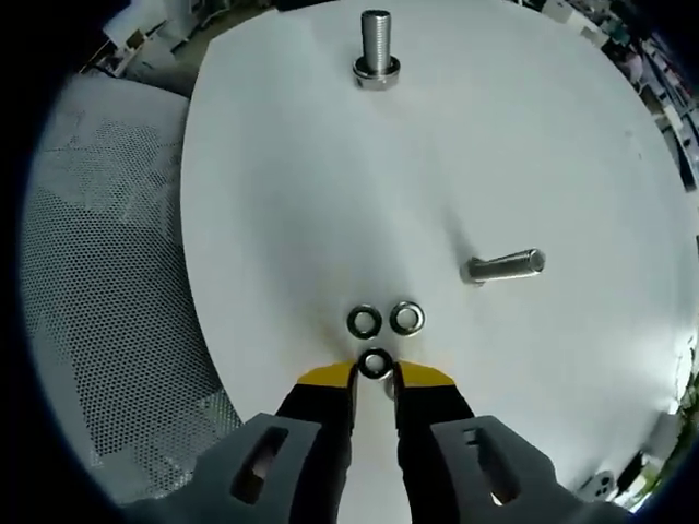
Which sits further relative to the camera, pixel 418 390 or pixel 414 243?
pixel 414 243

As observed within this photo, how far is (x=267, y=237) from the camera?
132 millimetres

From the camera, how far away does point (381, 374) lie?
0.12 meters

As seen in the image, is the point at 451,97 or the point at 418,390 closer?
the point at 418,390

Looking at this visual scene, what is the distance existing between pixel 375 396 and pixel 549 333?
12.4 centimetres

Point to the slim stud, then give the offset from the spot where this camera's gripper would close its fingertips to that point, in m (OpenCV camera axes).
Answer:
(504, 264), offset (0.045, -0.055, -0.045)

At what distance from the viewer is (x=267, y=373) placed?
0.403ft

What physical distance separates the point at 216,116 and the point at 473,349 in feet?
0.92

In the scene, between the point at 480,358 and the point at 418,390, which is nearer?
the point at 418,390

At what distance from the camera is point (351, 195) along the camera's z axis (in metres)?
0.13

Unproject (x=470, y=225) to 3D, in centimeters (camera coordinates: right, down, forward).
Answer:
(6.1, -2.3, 12.6)

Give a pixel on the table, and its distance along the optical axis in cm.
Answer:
(273, 219), 13.3 cm

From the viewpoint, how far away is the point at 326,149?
0.14 metres

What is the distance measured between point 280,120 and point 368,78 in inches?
2.89

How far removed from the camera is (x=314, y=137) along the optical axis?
0.452ft

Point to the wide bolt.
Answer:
(376, 48)

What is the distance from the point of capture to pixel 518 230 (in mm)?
124

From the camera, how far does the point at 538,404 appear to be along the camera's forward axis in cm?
11.0

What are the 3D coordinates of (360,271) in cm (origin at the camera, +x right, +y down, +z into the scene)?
(-0.3, 0.4, 12.7)

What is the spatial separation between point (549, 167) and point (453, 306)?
138mm
